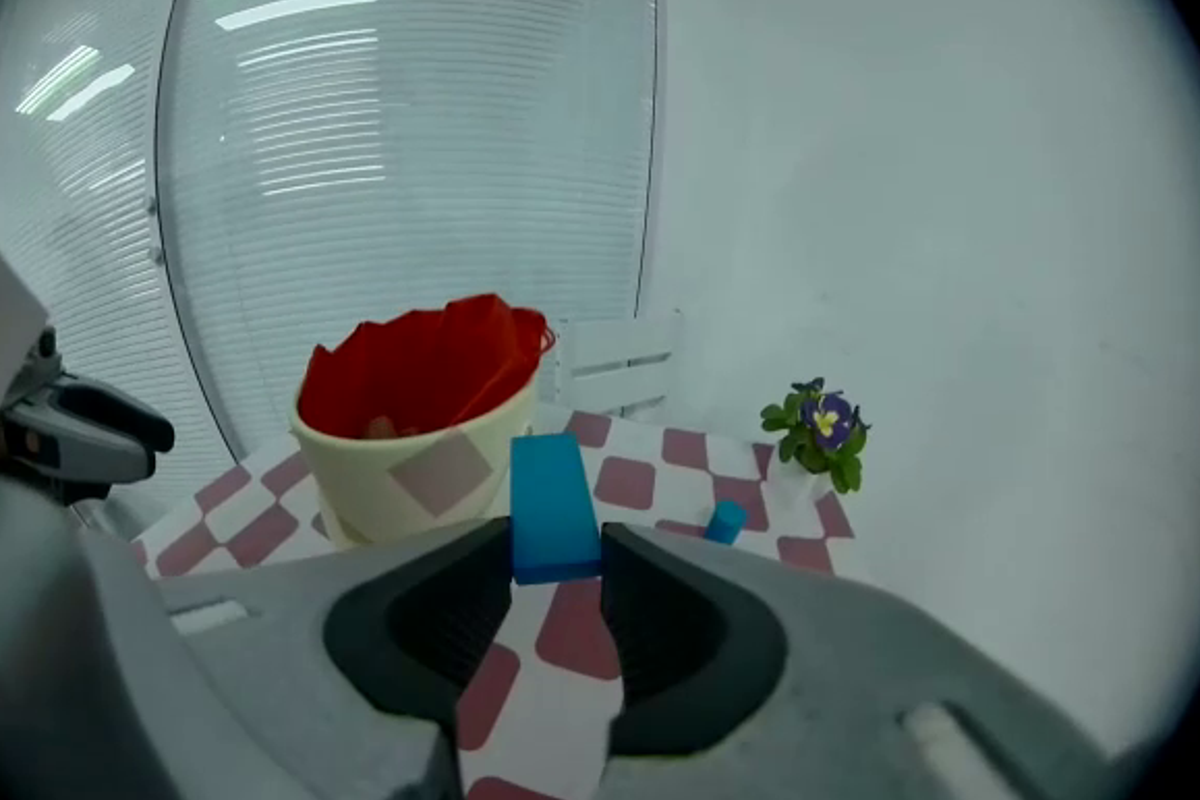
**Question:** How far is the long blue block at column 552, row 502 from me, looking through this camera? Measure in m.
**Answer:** 0.115 m

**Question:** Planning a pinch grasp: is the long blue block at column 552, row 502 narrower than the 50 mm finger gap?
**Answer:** yes

